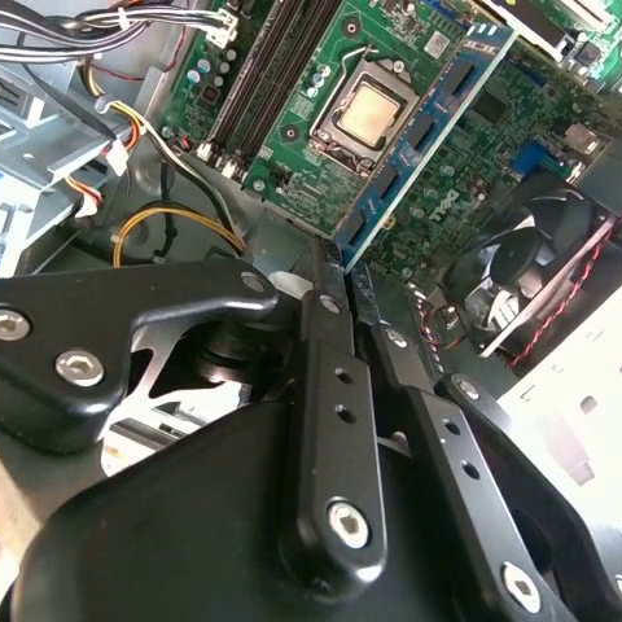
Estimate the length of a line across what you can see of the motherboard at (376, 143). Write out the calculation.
Real span ≈ 27.2 cm
Endpoints: (179, 143), (607, 143)
Span in pixels = 607 - 179 = 428 px
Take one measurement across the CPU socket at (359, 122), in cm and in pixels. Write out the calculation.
Real span ≈ 7.3 cm
Endpoints: (336, 160), (398, 61)
Span in pixels = sqrt((398 - 336)^2 + (160 - 61)^2) = 117 px
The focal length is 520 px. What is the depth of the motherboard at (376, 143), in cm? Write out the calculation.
Depth = focal length * real span / span in pixels = 520 * 27.2 / 428 = 33.0 cm
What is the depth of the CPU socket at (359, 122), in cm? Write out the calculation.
Depth = focal length * real span / span in pixels = 520 * 7.3 / 117 = 32.4 cm
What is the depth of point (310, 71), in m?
0.33
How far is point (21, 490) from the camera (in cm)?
6.7
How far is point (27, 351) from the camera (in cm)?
7.3
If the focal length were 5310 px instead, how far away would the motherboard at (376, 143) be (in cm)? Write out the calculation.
Depth = focal length * real span / span in pixels = 5310 * 27.2 / 428 = 337.5 cm
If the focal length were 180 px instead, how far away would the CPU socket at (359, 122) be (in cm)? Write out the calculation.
Depth = focal length * real span / span in pixels = 180 * 7.3 / 117 = 11.2 cm
